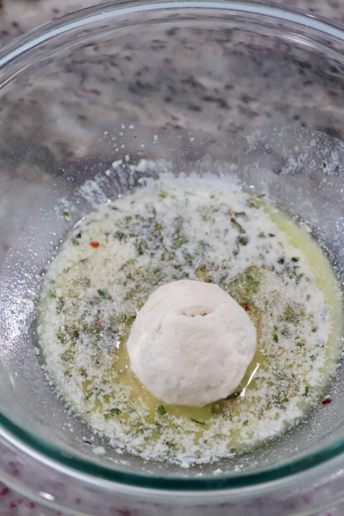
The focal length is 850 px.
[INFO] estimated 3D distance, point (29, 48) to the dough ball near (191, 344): 0.117 metres
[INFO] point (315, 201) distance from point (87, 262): 0.089 metres
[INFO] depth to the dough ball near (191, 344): 0.271 metres
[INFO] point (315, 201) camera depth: 0.322 metres
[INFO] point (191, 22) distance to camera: 0.305 metres
